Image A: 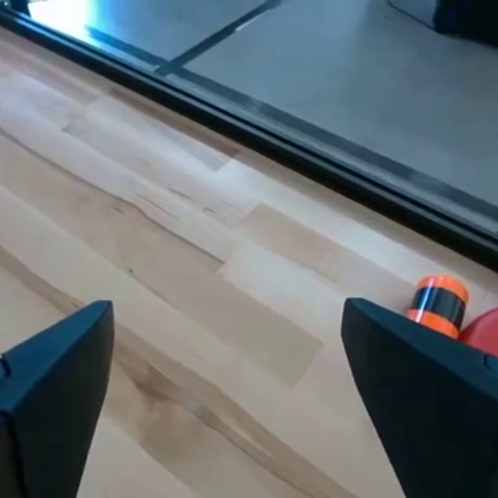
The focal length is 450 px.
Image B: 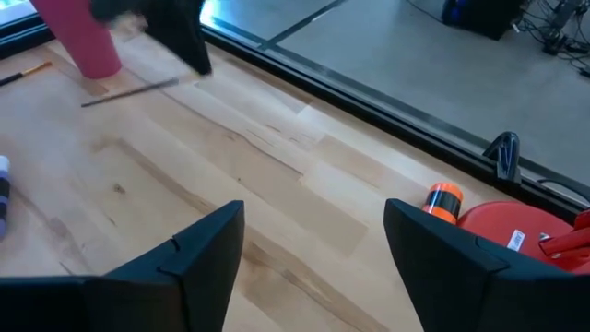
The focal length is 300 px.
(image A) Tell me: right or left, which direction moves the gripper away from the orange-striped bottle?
left

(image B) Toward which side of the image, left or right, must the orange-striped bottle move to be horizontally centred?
left

